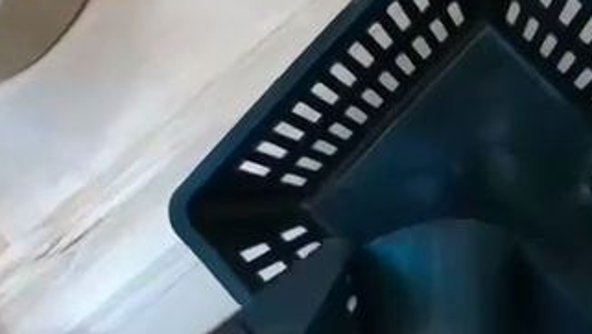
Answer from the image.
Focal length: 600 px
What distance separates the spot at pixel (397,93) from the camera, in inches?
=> 7.2 inches
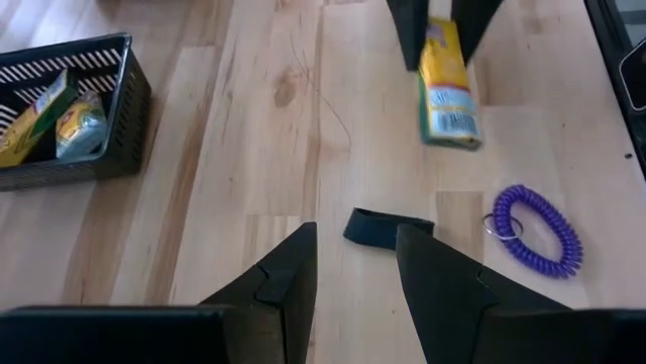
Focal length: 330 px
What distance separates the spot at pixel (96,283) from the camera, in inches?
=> 9.2 inches
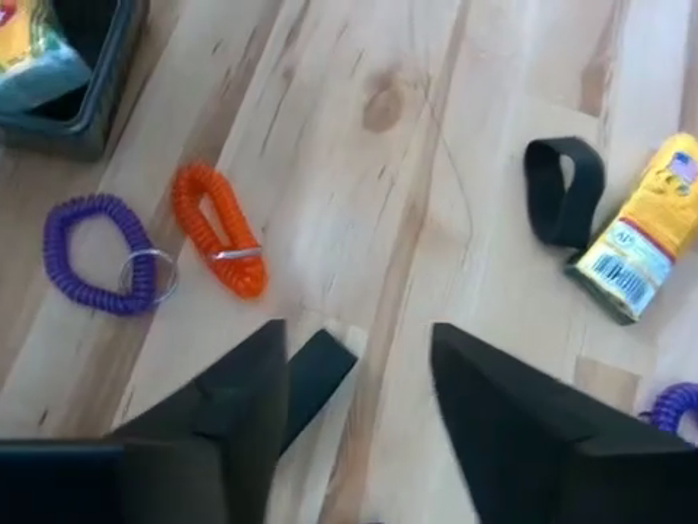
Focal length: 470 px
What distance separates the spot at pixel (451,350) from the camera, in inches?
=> 3.7 inches
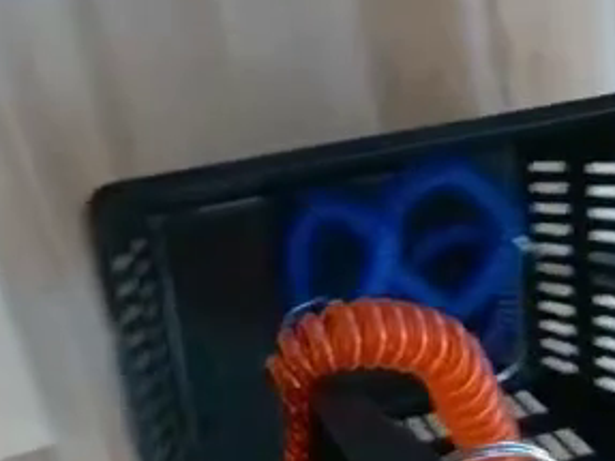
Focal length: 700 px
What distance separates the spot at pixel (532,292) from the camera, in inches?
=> 9.8 inches
